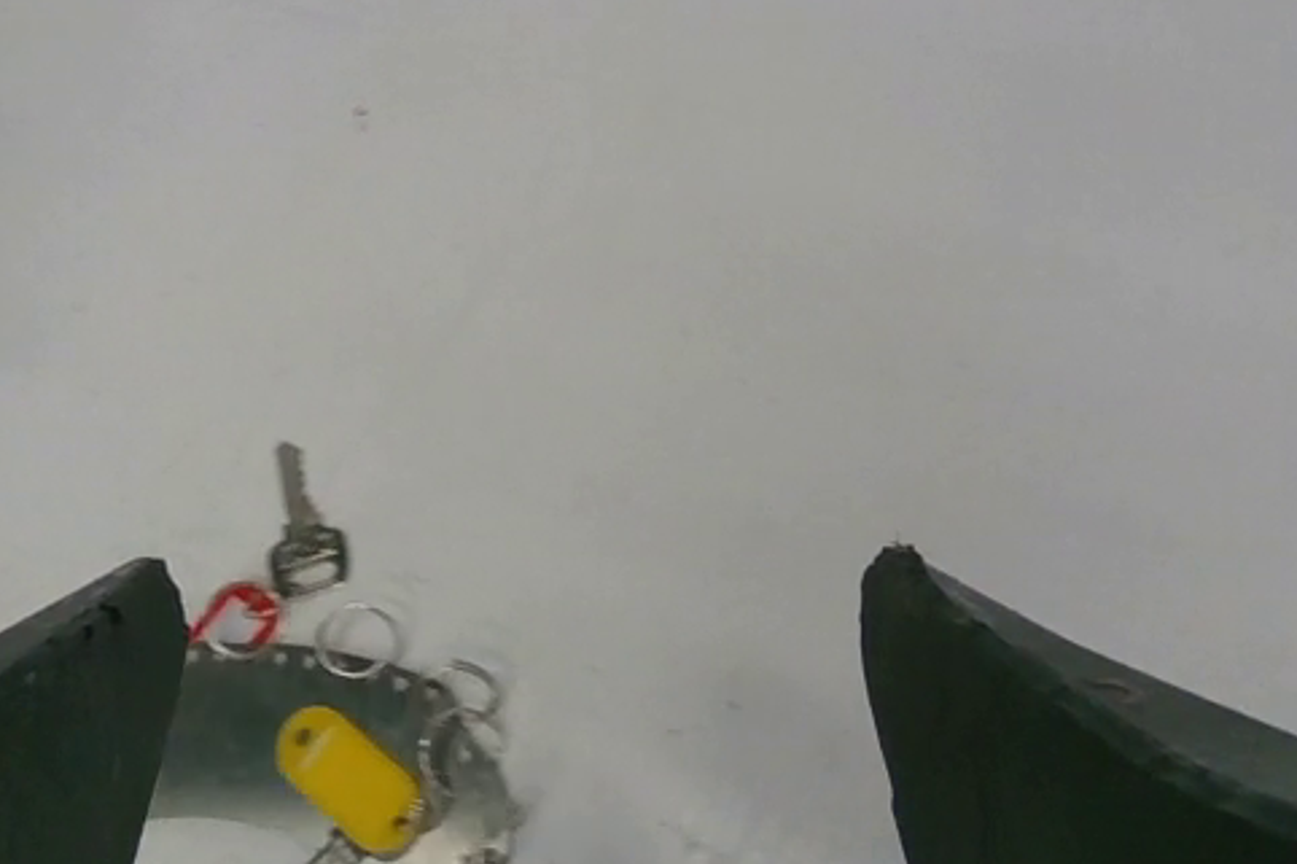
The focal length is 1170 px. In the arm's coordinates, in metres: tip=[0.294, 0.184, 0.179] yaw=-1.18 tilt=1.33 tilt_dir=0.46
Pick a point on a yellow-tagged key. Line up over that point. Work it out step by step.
Yellow-tagged key: at (340, 771)
Spot straight below the gripper: (693, 775)
Error right in the image: about -0.094 m
Error up in the image: about 0.004 m
Image right, in the arm's axes = (cos(yaw), sin(yaw)) = (cos(-1.18), sin(-1.18)) = (0.381, -0.925)
Image up, in the arm's axes = (-sin(yaw), cos(yaw)) = (0.925, 0.381)
Move = error right * image right + error up * image up = -0.094 * (0.381, -0.925) + 0.004 * (0.925, 0.381) = (-0.032, 0.088) m
Target = tip + move = (0.294, 0.184) + (-0.032, 0.088) = (0.262, 0.272) m
Length of the move = sqrt((-0.032)^2 + 0.088^2) = 0.094 m
Lined up before the move (within 0.02 m)? 0.094 >= 0.02, so no
